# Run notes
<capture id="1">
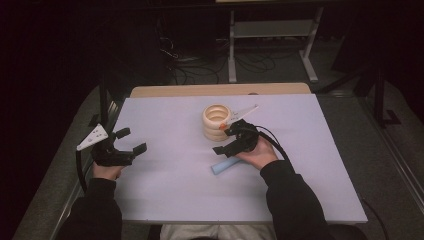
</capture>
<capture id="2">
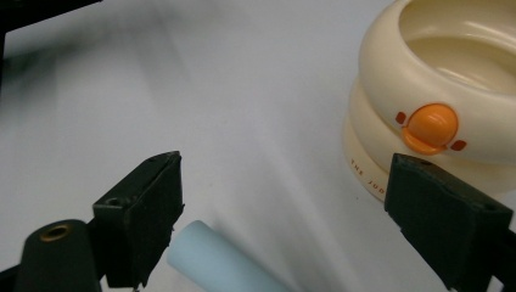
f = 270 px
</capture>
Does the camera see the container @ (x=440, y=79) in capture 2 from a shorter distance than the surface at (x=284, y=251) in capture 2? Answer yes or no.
Yes
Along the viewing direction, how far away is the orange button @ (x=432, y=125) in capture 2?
10.0 cm
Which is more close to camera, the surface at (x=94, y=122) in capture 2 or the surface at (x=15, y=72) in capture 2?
The surface at (x=94, y=122) in capture 2
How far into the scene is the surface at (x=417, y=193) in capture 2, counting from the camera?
8.0 cm
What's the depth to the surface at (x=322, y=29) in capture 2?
28.0 cm
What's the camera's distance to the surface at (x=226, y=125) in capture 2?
22.7 cm
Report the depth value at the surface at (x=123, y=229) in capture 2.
6.3 cm
